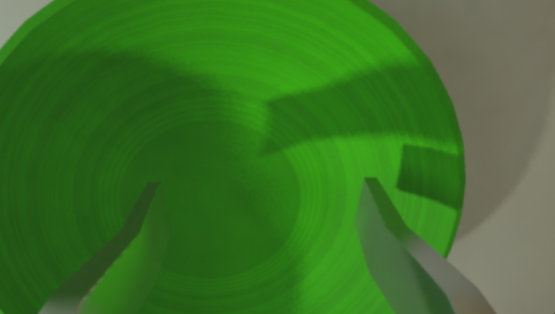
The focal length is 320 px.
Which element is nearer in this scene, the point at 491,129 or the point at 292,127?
the point at 292,127

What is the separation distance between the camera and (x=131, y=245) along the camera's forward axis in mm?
75

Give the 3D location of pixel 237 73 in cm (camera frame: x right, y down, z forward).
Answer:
(-1.3, -2.8, 10.5)

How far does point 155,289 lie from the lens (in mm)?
137

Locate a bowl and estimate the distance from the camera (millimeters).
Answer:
[232,155], 124 millimeters

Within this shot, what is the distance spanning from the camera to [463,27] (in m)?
0.13

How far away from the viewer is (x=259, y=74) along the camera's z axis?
0.11 metres

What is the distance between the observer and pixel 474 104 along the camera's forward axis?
14.9 cm

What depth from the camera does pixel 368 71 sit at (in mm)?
93

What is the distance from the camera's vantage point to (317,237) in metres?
0.15

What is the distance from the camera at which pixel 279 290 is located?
0.491ft

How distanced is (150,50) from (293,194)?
83 millimetres

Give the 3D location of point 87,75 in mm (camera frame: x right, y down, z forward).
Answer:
(-56, -25, 82)

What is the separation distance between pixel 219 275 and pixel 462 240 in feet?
0.52

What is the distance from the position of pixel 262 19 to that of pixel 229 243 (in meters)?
0.10

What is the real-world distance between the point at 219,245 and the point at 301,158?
0.175 ft
